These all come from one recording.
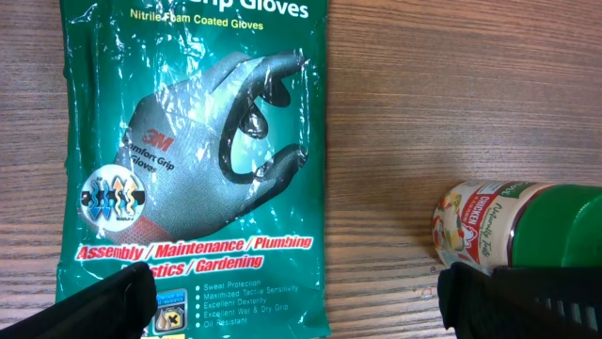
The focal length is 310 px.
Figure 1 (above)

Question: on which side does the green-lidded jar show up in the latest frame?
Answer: right

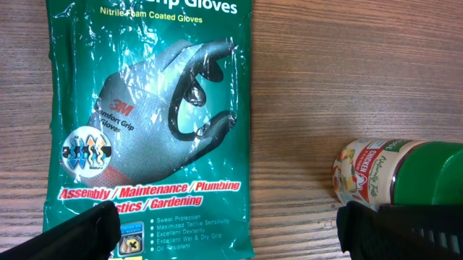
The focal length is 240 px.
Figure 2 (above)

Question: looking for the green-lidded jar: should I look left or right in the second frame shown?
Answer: right

